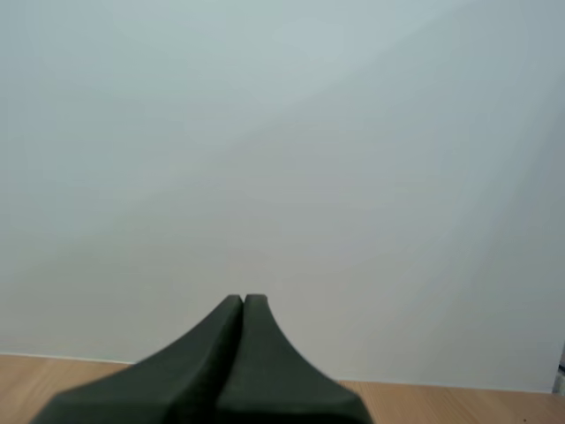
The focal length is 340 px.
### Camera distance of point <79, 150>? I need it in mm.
370

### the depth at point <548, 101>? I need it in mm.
397

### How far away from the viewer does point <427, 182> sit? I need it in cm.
40.3

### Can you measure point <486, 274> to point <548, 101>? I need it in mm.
218

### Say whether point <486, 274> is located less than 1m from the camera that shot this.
Yes

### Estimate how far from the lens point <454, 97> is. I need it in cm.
38.7

